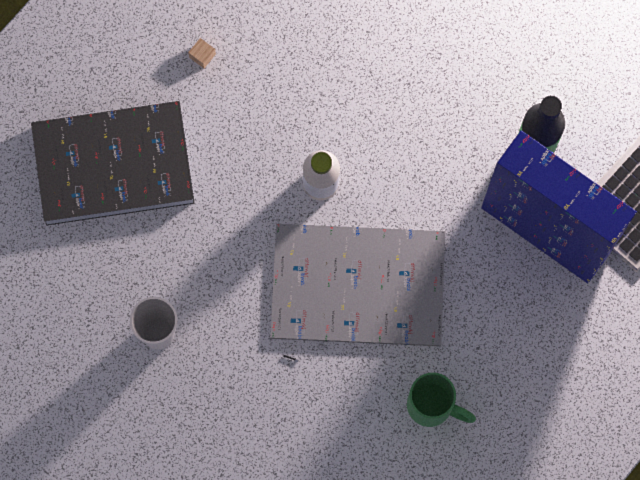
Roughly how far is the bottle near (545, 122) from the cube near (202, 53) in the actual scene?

about 0.5 metres

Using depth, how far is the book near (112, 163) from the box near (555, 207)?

about 0.7 metres

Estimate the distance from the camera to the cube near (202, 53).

about 3.4 metres

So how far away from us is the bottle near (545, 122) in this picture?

about 3.2 metres

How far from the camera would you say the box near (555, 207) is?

about 3.1 metres

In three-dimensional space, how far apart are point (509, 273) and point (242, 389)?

about 0.4 metres

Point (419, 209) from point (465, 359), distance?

about 0.2 metres

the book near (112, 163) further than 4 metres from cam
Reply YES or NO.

NO

